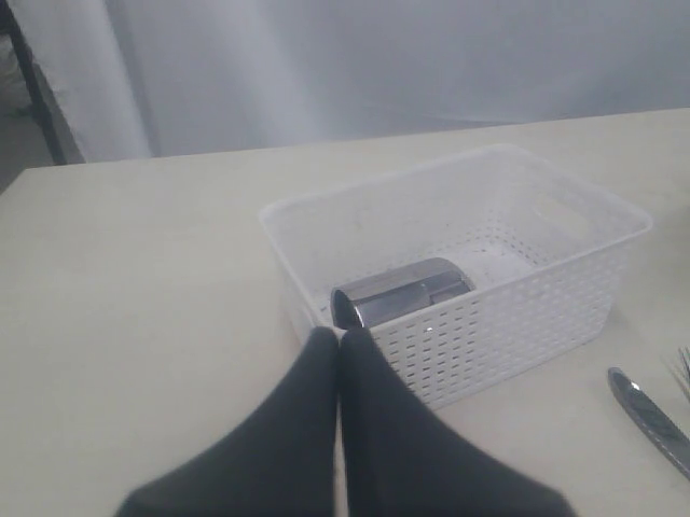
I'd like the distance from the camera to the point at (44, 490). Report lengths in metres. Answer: About 0.297 metres.
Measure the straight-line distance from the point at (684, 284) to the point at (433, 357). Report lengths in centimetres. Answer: About 24.4 centimetres.
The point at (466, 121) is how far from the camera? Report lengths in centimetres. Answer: About 82.5 centimetres.
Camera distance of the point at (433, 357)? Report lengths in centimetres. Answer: About 29.5 centimetres.
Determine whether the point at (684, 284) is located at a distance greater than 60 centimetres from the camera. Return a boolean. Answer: False
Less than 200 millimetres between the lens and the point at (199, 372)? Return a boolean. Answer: False
